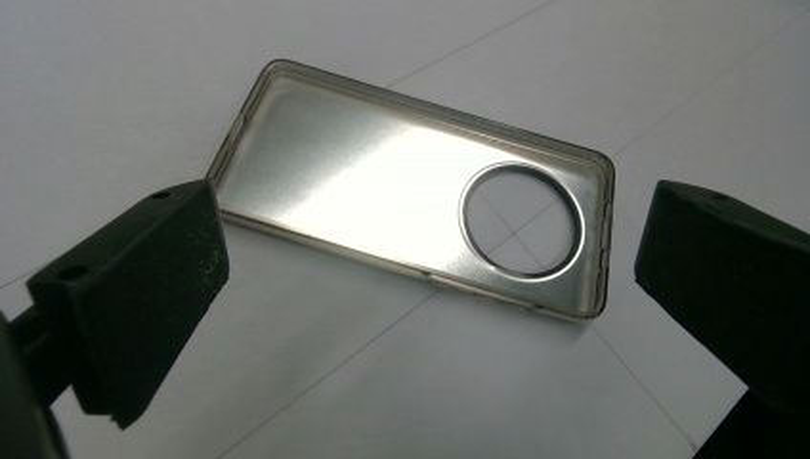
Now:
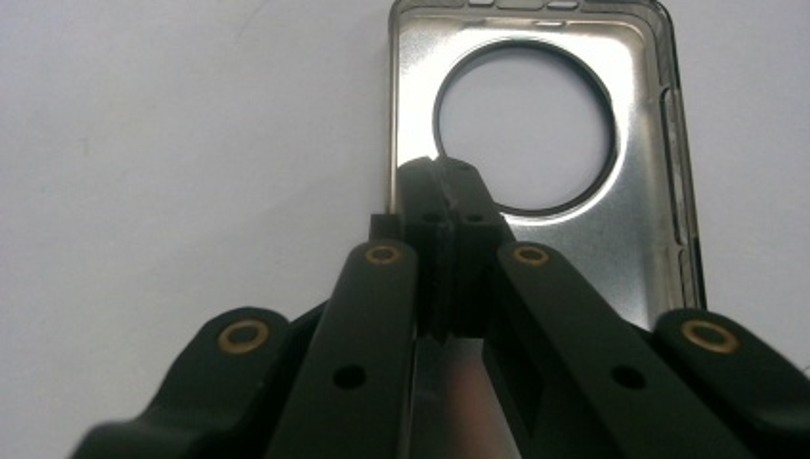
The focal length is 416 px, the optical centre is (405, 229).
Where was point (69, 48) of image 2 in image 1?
out of view
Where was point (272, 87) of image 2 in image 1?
out of view
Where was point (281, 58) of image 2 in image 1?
out of view
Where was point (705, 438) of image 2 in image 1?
on the gripper
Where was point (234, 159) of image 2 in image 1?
out of view
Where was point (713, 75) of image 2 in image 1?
out of view
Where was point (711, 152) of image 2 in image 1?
out of view
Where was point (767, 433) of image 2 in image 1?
on the gripper
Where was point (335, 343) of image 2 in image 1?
on the gripper
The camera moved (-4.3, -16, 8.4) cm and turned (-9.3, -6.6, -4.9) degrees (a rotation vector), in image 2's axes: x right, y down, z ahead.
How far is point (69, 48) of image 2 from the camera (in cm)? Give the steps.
In image 1: out of view, so can't triangulate
Estimated depth ≈ 11.6 cm
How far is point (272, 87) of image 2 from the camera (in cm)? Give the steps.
In image 1: out of view, so can't triangulate
Estimated depth ≈ 11.7 cm
